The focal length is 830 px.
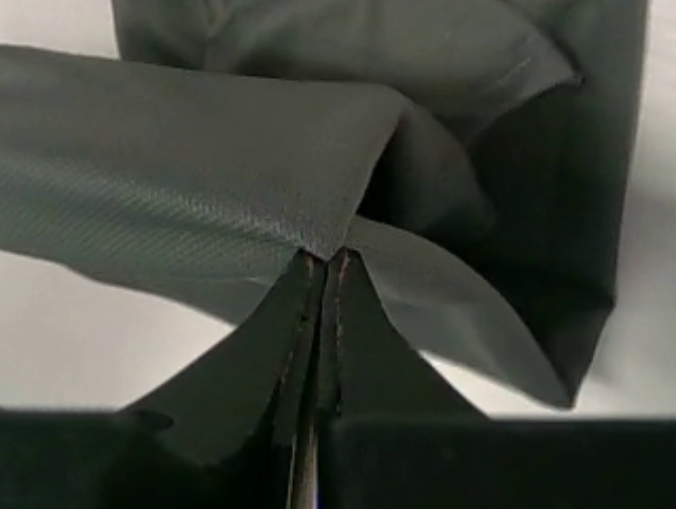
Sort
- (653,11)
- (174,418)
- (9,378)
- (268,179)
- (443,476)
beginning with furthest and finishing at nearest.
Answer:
(9,378), (653,11), (268,179), (174,418), (443,476)

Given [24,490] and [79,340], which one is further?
[79,340]

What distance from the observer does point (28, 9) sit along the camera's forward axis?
1.243ft

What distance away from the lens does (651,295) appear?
27.0cm

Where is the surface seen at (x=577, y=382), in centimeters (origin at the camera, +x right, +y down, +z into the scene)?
(8.1, 4.3, 28.4)

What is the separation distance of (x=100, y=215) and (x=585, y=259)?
160 mm

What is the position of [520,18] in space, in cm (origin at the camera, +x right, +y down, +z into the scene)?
(5.6, -7.2, 24.6)

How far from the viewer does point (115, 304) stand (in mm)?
427

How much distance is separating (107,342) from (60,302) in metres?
0.035

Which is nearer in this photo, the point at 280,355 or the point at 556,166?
the point at 280,355

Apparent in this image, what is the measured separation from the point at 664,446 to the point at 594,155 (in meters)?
0.238

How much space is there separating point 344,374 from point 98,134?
12.1cm

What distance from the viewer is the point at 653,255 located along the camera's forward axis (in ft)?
0.868

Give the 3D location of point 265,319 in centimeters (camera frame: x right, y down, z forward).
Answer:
(-0.9, 0.8, 10.8)

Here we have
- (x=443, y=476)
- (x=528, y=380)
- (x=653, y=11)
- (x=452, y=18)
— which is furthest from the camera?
(x=528, y=380)

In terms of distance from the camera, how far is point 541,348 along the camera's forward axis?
274 millimetres

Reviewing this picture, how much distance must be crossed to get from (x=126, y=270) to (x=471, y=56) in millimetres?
130

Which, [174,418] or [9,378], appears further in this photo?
[9,378]

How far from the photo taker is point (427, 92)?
26.9 centimetres

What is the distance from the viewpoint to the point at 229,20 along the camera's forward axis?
0.305m

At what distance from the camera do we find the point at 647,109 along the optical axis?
0.247m

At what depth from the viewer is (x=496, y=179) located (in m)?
0.275

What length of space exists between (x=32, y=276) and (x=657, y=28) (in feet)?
1.146
